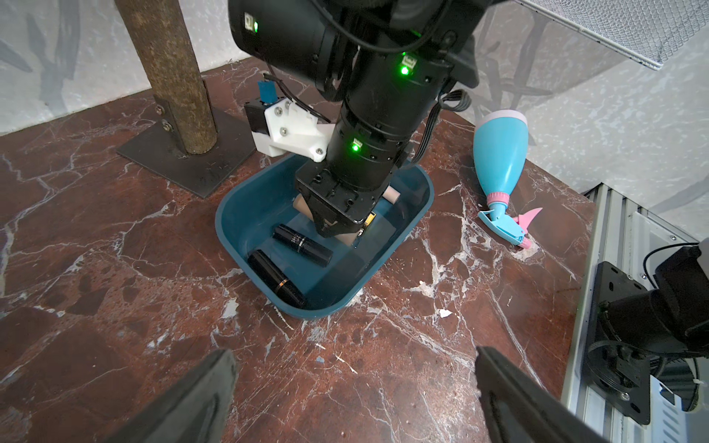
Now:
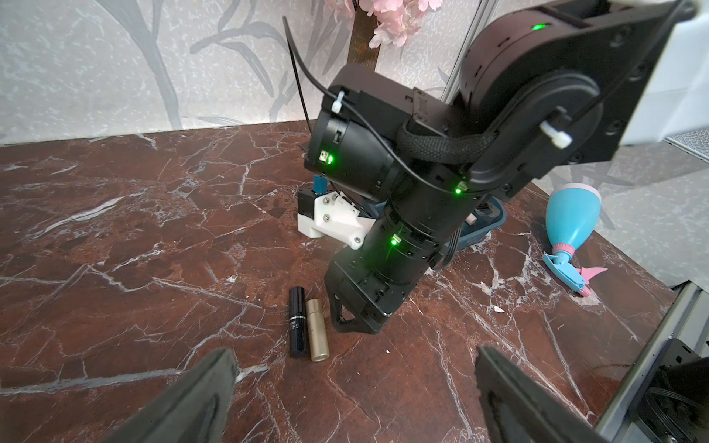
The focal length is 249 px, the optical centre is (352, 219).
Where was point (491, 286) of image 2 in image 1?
[432, 282]
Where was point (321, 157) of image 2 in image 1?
moved
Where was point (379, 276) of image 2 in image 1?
moved
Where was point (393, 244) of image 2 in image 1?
moved
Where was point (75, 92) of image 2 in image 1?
out of view
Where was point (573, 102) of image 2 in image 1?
out of view
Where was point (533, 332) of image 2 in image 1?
[485, 325]
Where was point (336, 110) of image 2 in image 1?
moved
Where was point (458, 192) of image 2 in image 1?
moved
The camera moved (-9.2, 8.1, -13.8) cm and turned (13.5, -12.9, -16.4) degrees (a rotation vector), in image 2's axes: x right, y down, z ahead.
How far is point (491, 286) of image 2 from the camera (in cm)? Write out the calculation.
Same point in image 1: (432, 282)
Lens distortion: small
Corrected for the turn = (432, 282) rotated by (-13.5, 12.9, 16.4) degrees = (476, 395)
Parallax in y = 395 - 286 = 109 px
Pixels from centre = 395 - 219 = 176 px
Depth = (focal length * move down - pixels from centre * move ahead) / parallax = (249 * 8.1 - 176 * (-13.8)) / 109 = (2016.9 - (-2428.8)) / 109 = 4445.7 / 109 = 40.8 cm
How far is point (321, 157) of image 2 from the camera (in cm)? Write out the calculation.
Same point in image 1: it moved, so can't triangulate
Depth ~ 15.5 cm
